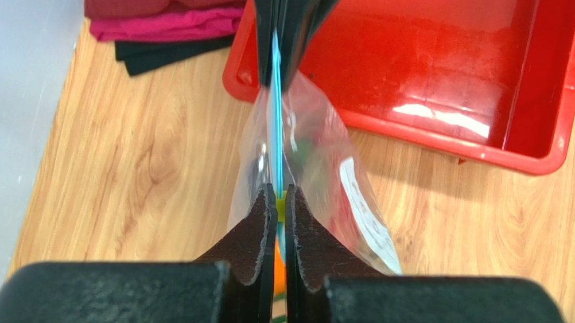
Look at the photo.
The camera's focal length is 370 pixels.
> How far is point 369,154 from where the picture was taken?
The range from the camera to point 369,154 is 15.4 inches.
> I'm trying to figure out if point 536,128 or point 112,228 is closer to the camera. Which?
Comparing point 536,128 and point 112,228, the smaller distance from the camera belongs to point 536,128.
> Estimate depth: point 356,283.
The camera is separated from point 356,283 by 1.3 inches.
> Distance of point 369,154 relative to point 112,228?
The Euclidean distance from point 112,228 to point 369,154 measures 11.7 inches.
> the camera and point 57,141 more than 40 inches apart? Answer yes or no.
no
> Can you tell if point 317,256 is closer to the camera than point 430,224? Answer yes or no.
yes
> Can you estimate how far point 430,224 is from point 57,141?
Measured point to point, point 57,141 and point 430,224 are 17.2 inches apart.
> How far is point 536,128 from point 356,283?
The real-world distance between point 536,128 and point 356,283 is approximately 14.2 inches.
